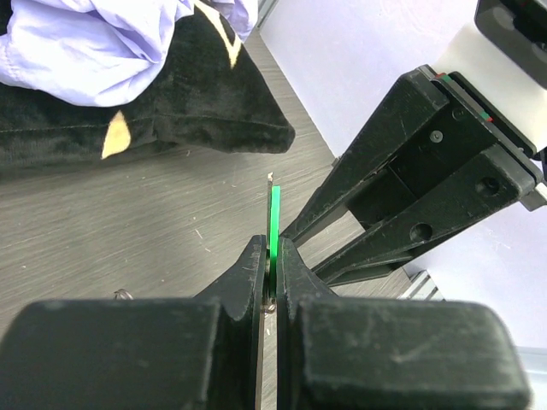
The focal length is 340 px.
farther object (the surface at 327,202 | the surface at 526,335)	surface at 526,335
range to the surface at 224,262 (cm)	49
depth reading for the surface at 187,42 (cm)	35
the surface at 472,145 distance to camera (cm)	14
the surface at 356,108 camera distance (cm)	73
the surface at 253,319 depth from viewpoint (cm)	7
Euclidean the surface at 356,108–the surface at 253,319 (cm)	73
